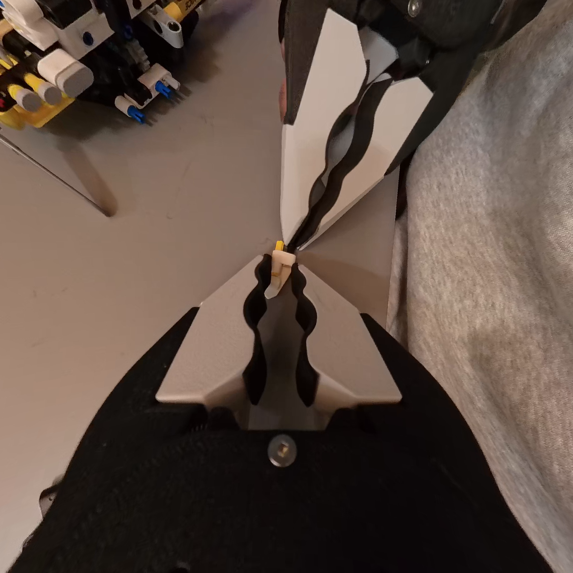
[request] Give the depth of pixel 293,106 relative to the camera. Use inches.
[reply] 4.2 in
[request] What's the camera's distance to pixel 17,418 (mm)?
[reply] 105 mm
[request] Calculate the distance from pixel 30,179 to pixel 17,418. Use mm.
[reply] 117 mm
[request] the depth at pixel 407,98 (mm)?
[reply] 116 mm
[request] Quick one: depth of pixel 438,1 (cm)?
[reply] 9.7 cm
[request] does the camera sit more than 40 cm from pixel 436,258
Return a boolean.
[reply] false
